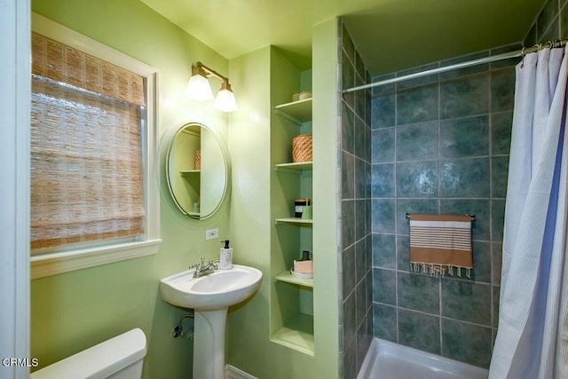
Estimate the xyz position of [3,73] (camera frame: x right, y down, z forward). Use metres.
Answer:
(-0.62, -0.26, 0.53)

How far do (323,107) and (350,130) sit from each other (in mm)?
263

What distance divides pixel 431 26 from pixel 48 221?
90.6 inches

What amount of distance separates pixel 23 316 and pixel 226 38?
1745 millimetres

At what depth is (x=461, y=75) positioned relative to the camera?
1.85 meters

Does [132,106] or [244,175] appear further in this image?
[244,175]

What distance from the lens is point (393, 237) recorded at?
2.07m

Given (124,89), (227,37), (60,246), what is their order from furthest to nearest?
(227,37) → (124,89) → (60,246)

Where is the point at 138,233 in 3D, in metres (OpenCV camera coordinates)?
(-0.81, 0.25, 1.35)

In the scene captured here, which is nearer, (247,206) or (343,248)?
(343,248)

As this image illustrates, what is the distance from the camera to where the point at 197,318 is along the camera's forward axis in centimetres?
147

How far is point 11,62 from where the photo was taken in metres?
0.54

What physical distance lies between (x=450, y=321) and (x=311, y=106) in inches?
77.0

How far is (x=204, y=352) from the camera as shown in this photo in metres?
1.45

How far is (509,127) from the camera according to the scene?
66.9 inches

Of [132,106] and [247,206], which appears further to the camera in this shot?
[247,206]

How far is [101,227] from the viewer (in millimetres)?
1194

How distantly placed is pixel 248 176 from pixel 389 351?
1903mm

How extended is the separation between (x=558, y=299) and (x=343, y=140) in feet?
3.68

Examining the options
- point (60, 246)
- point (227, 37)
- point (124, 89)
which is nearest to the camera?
point (60, 246)

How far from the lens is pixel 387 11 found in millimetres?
1391

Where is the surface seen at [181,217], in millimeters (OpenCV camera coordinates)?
(-658, 177, 1551)

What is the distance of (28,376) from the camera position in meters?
0.59
